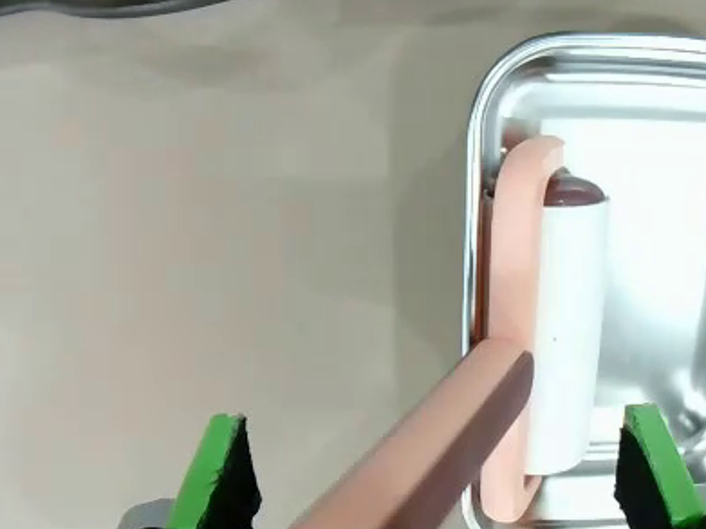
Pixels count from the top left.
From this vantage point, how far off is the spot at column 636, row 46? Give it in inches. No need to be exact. 7 inches
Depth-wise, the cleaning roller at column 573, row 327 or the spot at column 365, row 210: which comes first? the cleaning roller at column 573, row 327
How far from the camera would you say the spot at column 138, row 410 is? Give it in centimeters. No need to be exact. 29 centimeters
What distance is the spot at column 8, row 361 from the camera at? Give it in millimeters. 296 millimeters
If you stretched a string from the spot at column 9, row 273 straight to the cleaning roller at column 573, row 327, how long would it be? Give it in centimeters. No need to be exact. 25 centimeters
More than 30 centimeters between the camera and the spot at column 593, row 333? no
